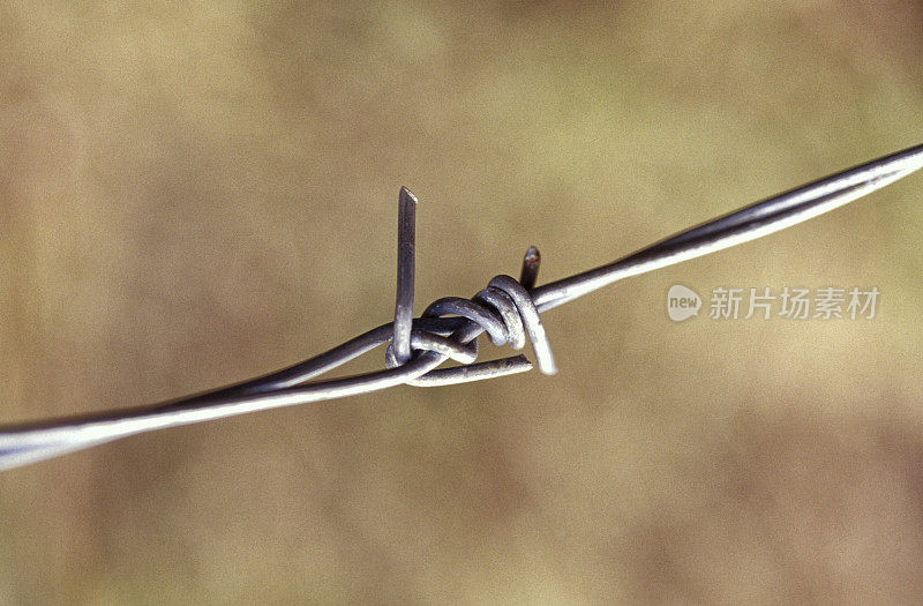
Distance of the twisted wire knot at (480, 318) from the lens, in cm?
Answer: The twisted wire knot at (480, 318) sits 10.2 cm from the camera.
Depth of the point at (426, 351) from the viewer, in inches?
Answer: The point at (426, 351) lies at roughly 4.0 in from the camera.
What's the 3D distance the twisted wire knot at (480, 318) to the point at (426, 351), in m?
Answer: From the twisted wire knot at (480, 318) to the point at (426, 351) it is 0.008 m.
